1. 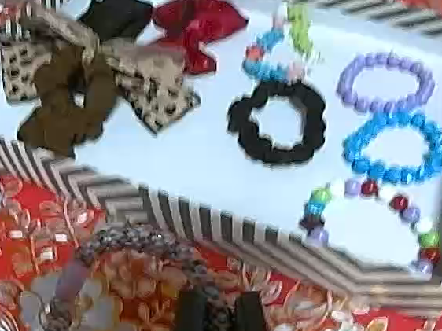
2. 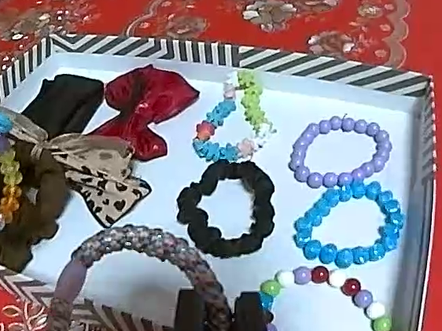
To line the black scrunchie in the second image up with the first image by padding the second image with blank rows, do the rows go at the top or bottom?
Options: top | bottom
bottom
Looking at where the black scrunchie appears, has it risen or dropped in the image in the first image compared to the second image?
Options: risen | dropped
risen
